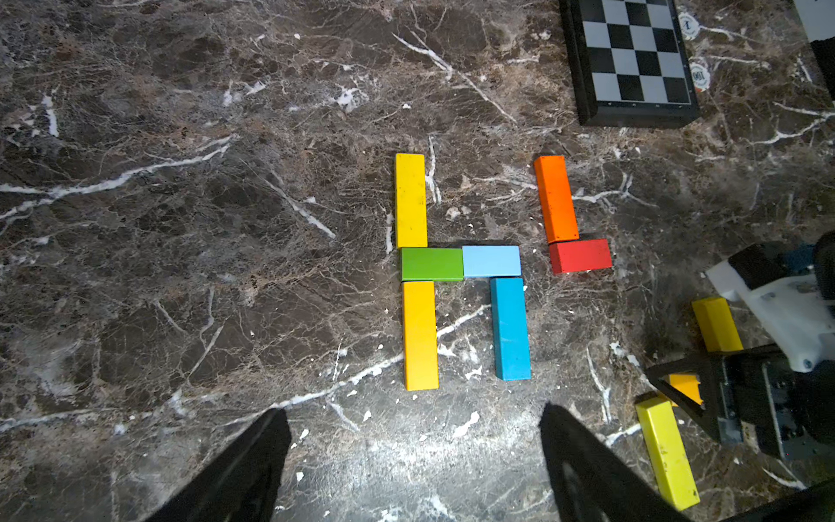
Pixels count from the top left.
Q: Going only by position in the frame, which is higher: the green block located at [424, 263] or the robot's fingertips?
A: the green block located at [424, 263]
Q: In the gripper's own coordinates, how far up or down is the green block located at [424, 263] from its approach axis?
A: 4.6 cm down
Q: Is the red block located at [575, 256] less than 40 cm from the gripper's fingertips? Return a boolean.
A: true
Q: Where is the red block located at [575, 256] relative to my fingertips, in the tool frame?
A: 17.3 cm right; 5.3 cm down; 20.9 cm forward
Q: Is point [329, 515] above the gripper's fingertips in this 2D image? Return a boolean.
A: false
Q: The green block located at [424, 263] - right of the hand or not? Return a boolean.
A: true
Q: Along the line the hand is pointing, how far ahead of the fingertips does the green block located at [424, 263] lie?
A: 18.3 cm
